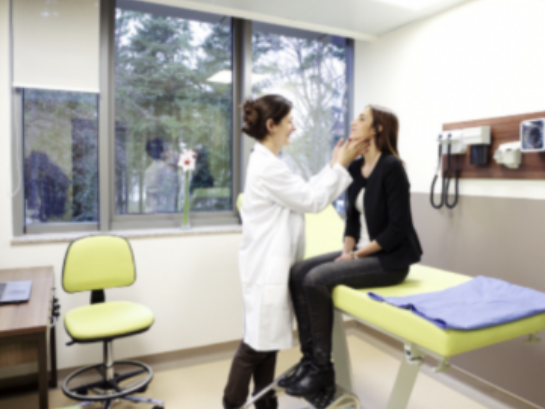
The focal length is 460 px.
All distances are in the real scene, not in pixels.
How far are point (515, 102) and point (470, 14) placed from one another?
708 millimetres

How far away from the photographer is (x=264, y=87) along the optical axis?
3.74m

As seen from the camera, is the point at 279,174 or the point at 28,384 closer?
the point at 279,174

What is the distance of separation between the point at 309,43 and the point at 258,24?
50cm

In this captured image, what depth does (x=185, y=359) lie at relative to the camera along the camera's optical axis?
3.31 m

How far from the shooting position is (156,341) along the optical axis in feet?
10.7

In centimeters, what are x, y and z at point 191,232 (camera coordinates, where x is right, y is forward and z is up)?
(-56, 332, -19)

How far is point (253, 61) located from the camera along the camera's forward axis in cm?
372

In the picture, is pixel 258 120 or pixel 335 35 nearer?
pixel 258 120

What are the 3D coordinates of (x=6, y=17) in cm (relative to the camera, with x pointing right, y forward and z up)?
(-159, 289, 113)

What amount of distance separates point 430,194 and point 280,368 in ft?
5.20

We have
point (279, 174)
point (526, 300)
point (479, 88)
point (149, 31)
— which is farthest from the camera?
point (149, 31)

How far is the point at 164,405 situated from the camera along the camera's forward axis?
272 centimetres

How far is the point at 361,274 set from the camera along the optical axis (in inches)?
81.0

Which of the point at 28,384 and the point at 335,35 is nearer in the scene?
the point at 28,384

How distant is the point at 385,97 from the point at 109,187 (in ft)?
7.19

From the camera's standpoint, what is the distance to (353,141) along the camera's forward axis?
219cm

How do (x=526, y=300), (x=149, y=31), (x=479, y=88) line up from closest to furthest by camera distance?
(x=526, y=300) → (x=479, y=88) → (x=149, y=31)

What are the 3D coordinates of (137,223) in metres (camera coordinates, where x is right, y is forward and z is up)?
(-0.96, 3.41, -0.13)

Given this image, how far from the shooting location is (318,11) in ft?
10.5

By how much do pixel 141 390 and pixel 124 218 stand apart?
3.78 feet

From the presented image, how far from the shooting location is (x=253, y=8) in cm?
319

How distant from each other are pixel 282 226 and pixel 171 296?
54.4 inches
